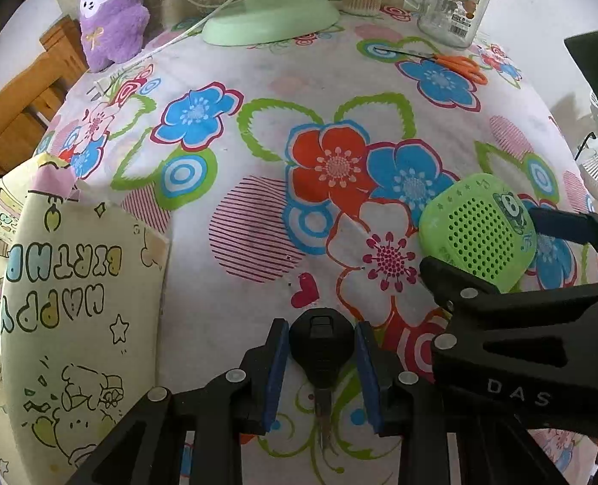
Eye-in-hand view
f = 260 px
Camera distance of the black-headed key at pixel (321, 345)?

11.6 centimetres

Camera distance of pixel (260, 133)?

16.9 centimetres

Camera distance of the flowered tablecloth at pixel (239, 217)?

14.8 centimetres

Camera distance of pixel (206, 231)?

14.6 centimetres

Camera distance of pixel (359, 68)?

19.4 centimetres

